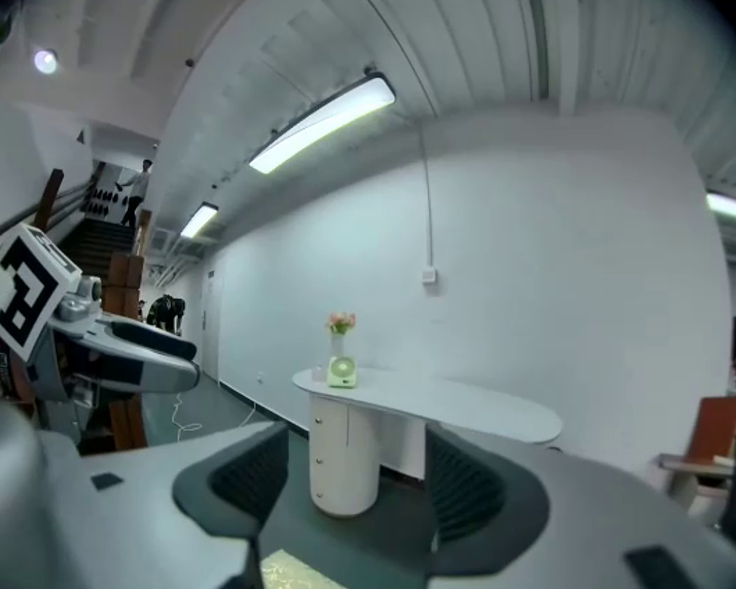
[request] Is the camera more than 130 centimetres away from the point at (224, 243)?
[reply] Yep.
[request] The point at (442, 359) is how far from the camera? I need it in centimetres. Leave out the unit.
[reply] 108.8
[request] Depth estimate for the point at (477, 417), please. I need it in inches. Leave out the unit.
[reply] 22.5
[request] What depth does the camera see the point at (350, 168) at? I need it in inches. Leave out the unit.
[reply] 66.9
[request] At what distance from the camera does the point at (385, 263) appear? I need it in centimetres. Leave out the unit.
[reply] 137.6
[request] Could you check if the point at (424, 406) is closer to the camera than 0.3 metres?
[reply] Nope.
